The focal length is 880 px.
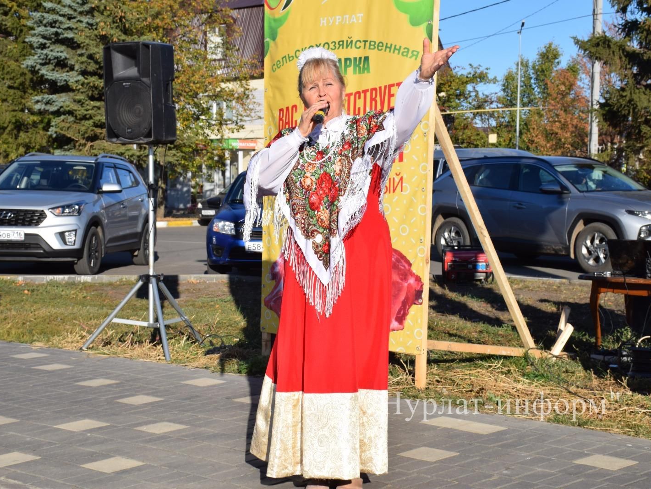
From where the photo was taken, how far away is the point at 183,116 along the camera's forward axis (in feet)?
100

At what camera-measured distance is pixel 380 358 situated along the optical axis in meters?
4.23

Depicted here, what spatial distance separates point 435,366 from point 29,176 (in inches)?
396

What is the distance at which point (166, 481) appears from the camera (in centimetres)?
445

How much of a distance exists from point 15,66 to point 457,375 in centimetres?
3637

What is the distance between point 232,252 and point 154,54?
5844mm

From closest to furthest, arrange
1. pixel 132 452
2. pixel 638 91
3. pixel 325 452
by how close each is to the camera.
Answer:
pixel 325 452
pixel 132 452
pixel 638 91

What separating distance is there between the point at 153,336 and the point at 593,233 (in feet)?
26.2

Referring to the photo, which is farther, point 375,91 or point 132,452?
point 375,91

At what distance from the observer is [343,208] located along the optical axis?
4.11 metres

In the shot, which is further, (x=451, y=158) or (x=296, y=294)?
(x=451, y=158)

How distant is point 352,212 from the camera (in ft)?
13.4

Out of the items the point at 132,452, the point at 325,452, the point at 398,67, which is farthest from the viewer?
the point at 398,67

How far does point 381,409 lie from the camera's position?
4242mm

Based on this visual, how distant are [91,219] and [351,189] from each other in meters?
10.8

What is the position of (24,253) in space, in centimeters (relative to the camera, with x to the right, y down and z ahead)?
(-467, 15, 1367)

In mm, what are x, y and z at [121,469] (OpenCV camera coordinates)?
(-1085, 1191, 4681)

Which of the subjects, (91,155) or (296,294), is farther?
(91,155)

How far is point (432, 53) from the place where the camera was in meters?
3.93

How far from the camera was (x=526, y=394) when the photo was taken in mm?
6322

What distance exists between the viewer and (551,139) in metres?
50.2

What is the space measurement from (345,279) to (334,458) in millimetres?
830

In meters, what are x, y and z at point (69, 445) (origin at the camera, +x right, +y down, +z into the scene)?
(-1.49, 1.17, 5.14)
